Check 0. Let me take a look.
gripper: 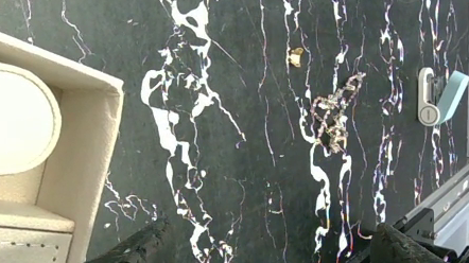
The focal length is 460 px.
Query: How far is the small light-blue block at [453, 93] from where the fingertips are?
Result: 42.8 cm
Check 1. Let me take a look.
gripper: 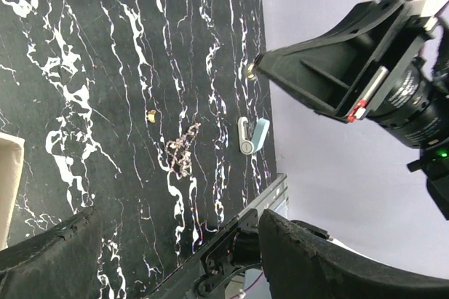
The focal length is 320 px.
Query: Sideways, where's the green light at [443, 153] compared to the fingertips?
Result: right: 24.5 cm
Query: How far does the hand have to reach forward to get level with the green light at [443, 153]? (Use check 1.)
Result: 12.1 cm
